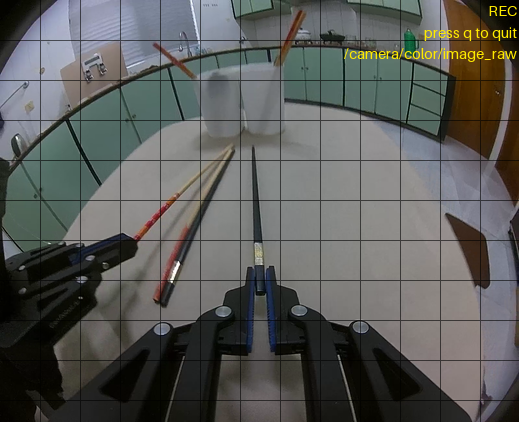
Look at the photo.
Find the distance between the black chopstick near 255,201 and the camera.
188 millimeters

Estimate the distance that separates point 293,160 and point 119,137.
1455 millimeters

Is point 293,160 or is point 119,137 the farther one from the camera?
point 119,137

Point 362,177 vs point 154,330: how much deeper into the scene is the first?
155 millimeters

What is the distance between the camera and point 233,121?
313 millimeters

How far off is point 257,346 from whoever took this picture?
113 millimeters

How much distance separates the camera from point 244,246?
171 millimeters

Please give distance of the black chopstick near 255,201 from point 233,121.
202 millimeters

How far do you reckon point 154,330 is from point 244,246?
116 millimeters

